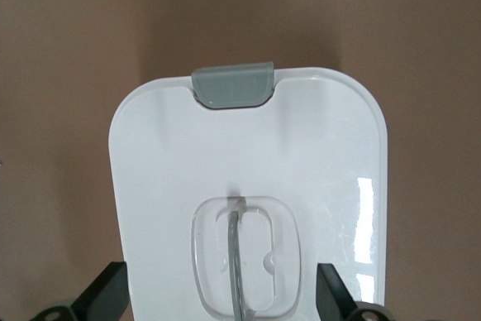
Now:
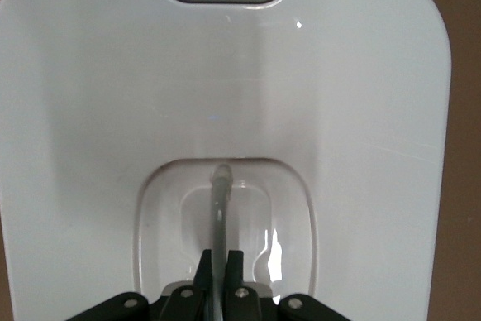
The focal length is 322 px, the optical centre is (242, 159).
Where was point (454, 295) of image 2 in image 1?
[471, 300]
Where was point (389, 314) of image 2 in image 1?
hidden
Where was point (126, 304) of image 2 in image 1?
on the gripper
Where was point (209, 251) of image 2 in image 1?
moved
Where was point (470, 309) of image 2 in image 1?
out of view
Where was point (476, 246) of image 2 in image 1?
out of view
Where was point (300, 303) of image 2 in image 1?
on the gripper
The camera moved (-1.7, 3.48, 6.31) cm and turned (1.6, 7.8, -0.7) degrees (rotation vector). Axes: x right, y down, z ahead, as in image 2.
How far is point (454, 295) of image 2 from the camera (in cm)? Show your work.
Same point in image 1: (471, 300)
Lens distortion: small
Without the rotation = (471, 300) rotated by (-1.6, -7.8, 0.7) degrees = (411, 301)
Disparity in x = 411 - 454 = -43 px
Pixels from centre = 411 - 242 = 169 px
Depth = (focal length * move right - pixels from centre * move ahead) / disparity = (322 * (-1.7) - 169 * 6.31) / (-43) = (-547.4 - 1066.39) / (-43) = -1613.79 / (-43) = 37.5 cm
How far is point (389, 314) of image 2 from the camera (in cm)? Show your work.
Same point in image 1: hidden, so can't triangulate
Depth by eye ~ 18.7 cm
